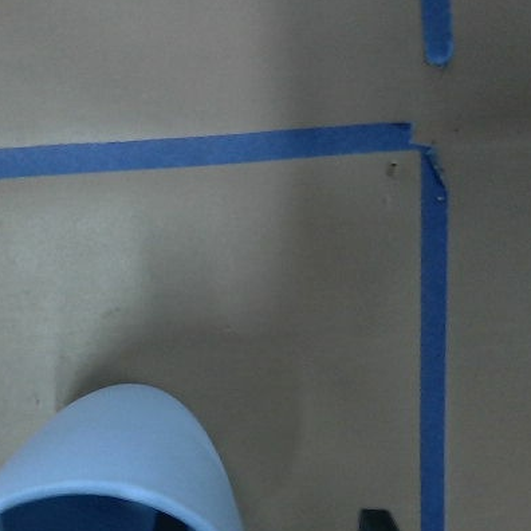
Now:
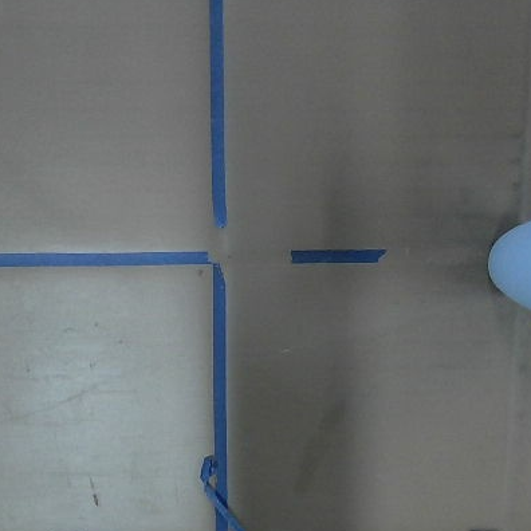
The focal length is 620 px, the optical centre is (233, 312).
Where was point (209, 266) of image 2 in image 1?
[413, 153]
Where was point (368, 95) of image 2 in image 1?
out of view
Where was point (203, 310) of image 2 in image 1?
[398, 252]
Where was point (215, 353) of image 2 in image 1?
[422, 340]
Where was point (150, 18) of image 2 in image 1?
out of view
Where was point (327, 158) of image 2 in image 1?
out of view
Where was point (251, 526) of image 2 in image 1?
out of view
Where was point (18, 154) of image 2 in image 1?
out of view
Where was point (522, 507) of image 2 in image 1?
out of view
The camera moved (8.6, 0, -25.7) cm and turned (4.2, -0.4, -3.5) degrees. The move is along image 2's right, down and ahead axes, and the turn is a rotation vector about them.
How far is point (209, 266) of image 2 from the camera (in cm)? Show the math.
Match in image 1: (413, 153)
Lens distortion: small
Corrected for the turn = (413, 153) rotated by (-4.2, 0.4, 3.5) degrees = (423, 212)
Parallax in x = 423 − 209 = 214 px
Pixels from centre = 423 − 233 = 190 px
Depth = (focal length × move right − pixels from centre × move ahead) ÷ parallax = (620 × 8.6 − 190 × (-25.7)) ÷ 214 = (5332 − (-4883)) ÷ 214 = 10215 ÷ 214 = 47.7 cm
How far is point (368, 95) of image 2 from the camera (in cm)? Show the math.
Match in image 1: out of view, so can't triangulate
Estimated depth ≈ 46.5 cm
